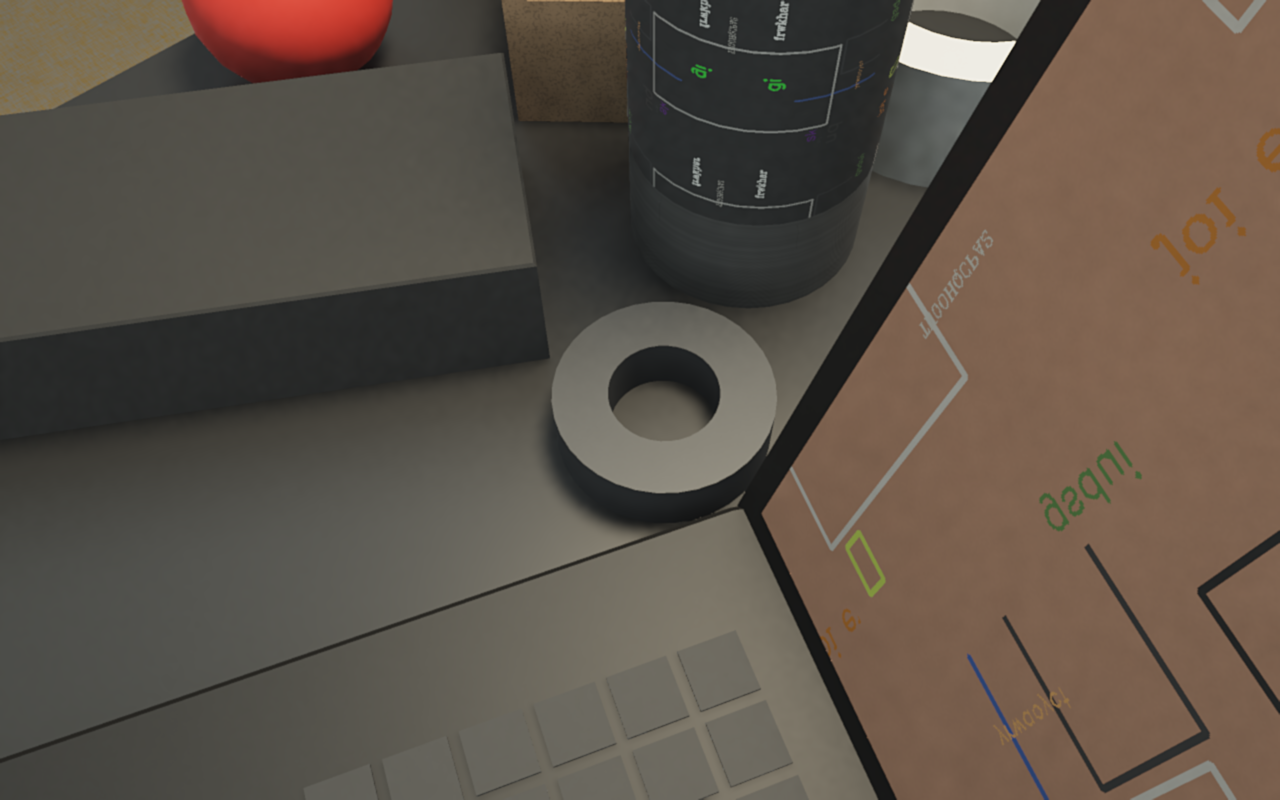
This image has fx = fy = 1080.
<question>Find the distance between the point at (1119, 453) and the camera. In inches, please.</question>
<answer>The depth is 7 in.</answer>
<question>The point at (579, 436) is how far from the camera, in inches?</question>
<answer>I'd estimate 12 in.</answer>
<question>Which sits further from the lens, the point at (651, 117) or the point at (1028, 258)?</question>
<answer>The point at (651, 117) is the more distant one.</answer>
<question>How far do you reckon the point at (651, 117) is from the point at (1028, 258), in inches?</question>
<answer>The distance is about 6 in.</answer>
